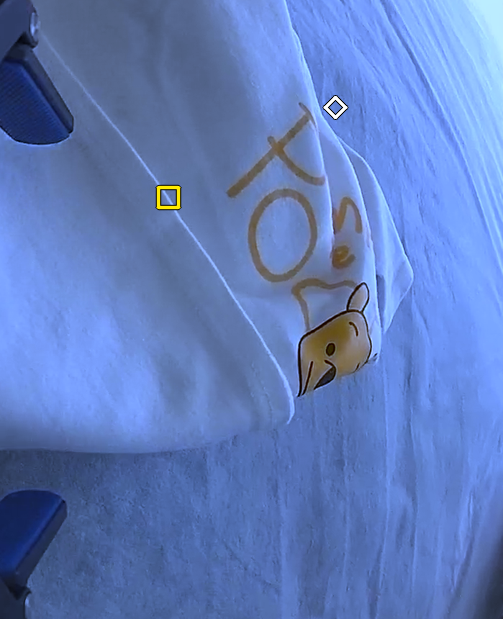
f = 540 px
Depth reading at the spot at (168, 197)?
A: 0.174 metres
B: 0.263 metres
A: 0.174 metres
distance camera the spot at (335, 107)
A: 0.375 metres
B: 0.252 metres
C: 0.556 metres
A: 0.375 metres
